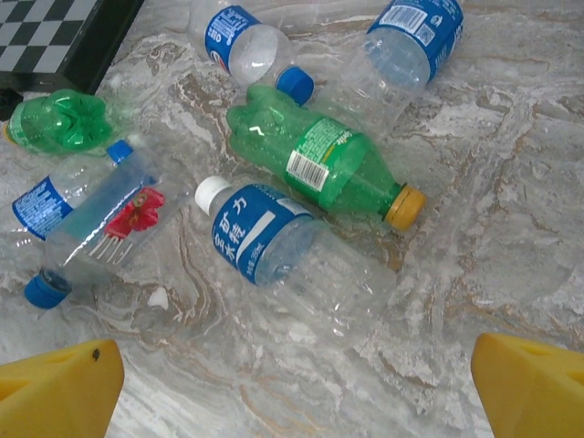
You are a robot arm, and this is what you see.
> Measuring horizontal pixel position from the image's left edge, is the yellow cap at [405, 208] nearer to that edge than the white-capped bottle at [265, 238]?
no
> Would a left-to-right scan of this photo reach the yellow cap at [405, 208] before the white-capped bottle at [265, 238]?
no
